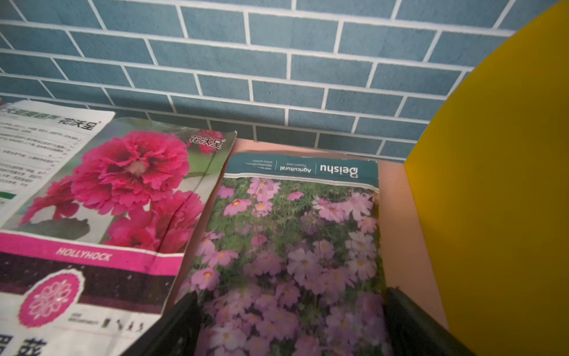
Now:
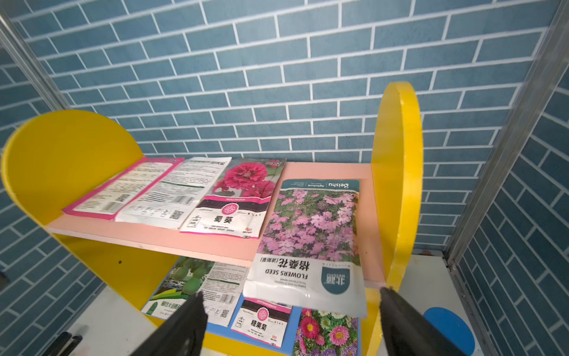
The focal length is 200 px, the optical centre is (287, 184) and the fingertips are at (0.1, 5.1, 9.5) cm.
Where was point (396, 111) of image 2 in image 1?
out of view
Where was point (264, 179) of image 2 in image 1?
[177, 188]
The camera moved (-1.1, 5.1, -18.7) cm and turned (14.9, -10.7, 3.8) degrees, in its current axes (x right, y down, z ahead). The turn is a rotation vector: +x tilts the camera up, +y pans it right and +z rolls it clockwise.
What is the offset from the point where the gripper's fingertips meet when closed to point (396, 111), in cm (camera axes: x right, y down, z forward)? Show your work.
Match in image 1: out of view, so can't triangulate
Depth by eye ≈ 17.5 cm
Right of the camera ≈ 9.6 cm
Down from the camera ≈ -5.9 cm
From the fingertips = (right, down, depth) − fingertips = (9.6, -5.9, 17.5) − (0.1, 5.1, 9.5) = (9.5, -11.0, 8.0) cm
Between the fingers? no
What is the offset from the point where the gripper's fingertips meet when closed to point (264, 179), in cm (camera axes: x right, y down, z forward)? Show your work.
Match in image 1: (177, 188)
Lens distortion: small
Corrected for the turn = (177, 188) rotated by (-14.9, 10.7, -3.8) degrees = (220, 245)
Shift in y = 245 − 179 = 66 px
Pixels from centre = 245 − 184 = 61 px
Depth = (focal length × move down − pixels from centre × move ahead) / shift = (200 × 5.1 − 61 × (-18.7)) / 66 = (1020 − (-1140.7)) / 66 = 2160.7 / 66 = 32.7 cm
Right of the camera = (x − centre x) × depth / focal length = (264 − 287) × 32.7 / 200 = -3.8 cm
Down from the camera = (y − centre y) × depth / focal length = (179 − 184) × 32.7 / 200 = -0.8 cm
From the fingertips = (right, down, depth) − fingertips = (-3.8, -0.8, 32.7) − (0.1, 5.1, 9.5) = (-3.9, -5.9, 23.2) cm
Between the fingers? no
